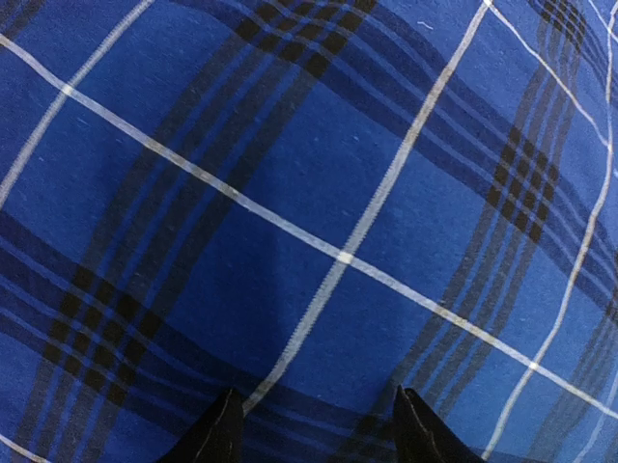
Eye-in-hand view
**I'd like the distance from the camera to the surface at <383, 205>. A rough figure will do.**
approx. 10 cm

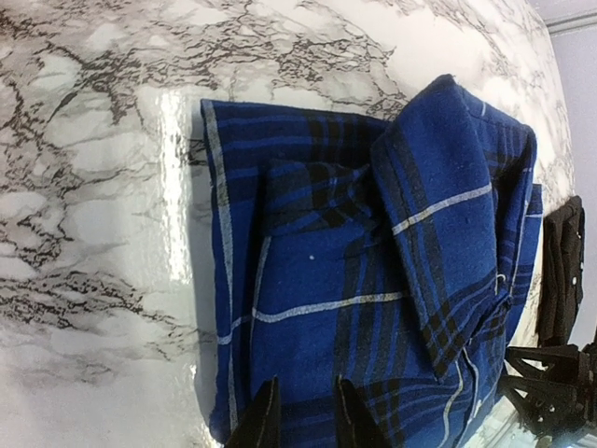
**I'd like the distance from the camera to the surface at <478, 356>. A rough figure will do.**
approx. 16 cm

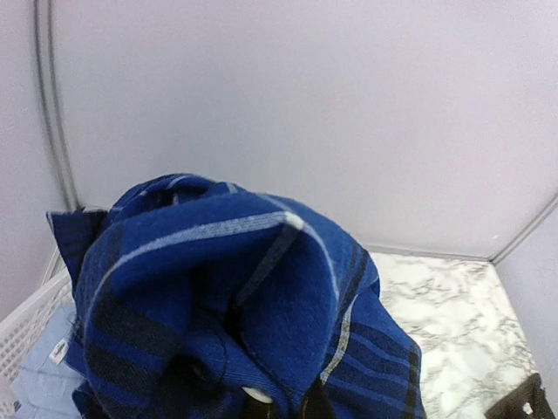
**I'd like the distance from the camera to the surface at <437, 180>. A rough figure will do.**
approx. 55 cm

